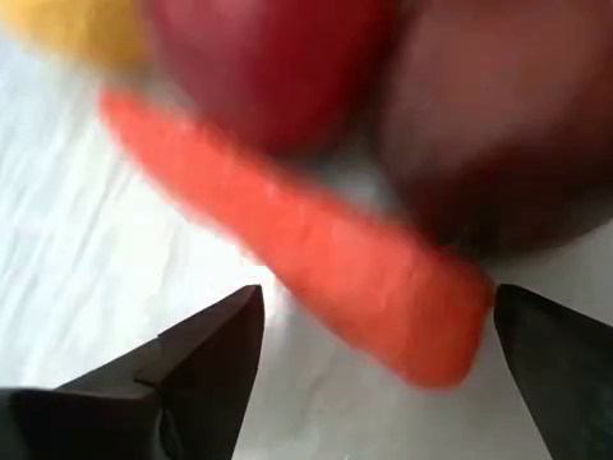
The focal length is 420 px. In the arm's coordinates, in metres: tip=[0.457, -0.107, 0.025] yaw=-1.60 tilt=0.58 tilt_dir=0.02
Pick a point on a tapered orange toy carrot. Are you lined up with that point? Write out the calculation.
Tapered orange toy carrot: at (300, 243)
Spot straight below the gripper: (379, 306)
Gap right in the picture ~ -0.020 m
Gap up in the picture ~ 0.016 m
Picture right, in the arm's axes = (cos(yaw), sin(yaw)) = (cos(-1.60), sin(-1.60)) = (-0.029, -1.000)
Picture up, in the arm's axes = (-sin(yaw), cos(yaw)) = (1.000, -0.029)
Move = gap right * picture right + gap up * picture up = -0.020 * (-0.029, -1.000) + 0.016 * (1.000, -0.029) = (0.017, 0.020) m
Goal = tip + move = (0.457, -0.107) + (0.017, 0.020) = (0.474, -0.087) m
Distance to move = sqrt(0.017**2 + 0.020**2) = 0.026 m
Lined up (within 0.02 m)? 0.026 >= 0.02, so no
